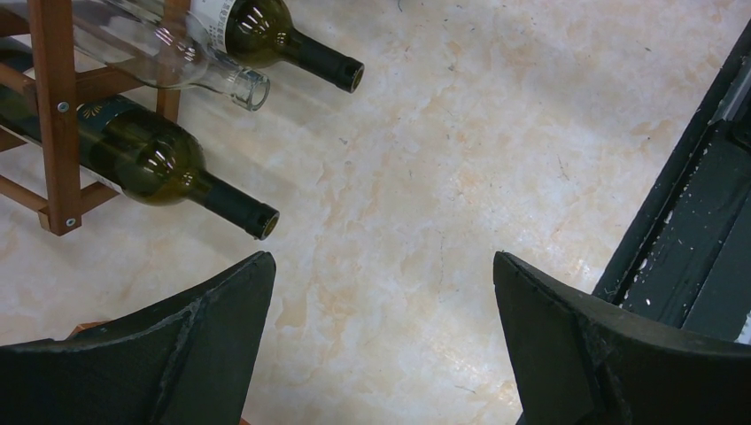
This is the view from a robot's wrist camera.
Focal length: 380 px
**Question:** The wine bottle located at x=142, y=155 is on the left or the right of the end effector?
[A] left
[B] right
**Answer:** A

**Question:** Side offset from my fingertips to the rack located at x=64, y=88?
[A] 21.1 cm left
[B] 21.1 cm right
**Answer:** A

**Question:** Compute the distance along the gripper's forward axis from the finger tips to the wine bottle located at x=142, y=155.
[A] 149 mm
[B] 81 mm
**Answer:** A

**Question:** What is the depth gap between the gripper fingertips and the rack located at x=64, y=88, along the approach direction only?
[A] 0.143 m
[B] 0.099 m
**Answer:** A

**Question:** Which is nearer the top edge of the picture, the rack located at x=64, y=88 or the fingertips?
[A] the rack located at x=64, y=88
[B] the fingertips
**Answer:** A

